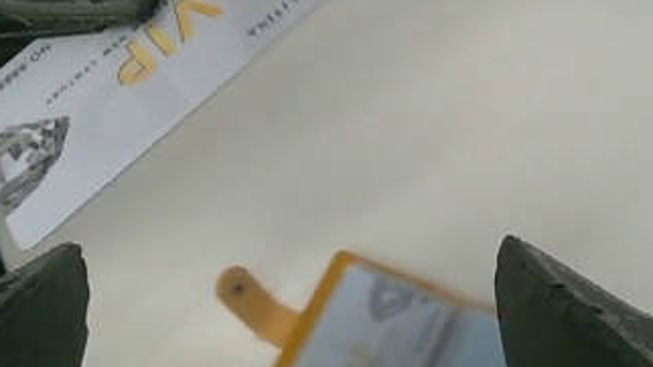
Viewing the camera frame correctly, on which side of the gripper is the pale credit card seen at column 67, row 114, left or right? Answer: left
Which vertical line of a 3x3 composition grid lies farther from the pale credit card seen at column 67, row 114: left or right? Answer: right
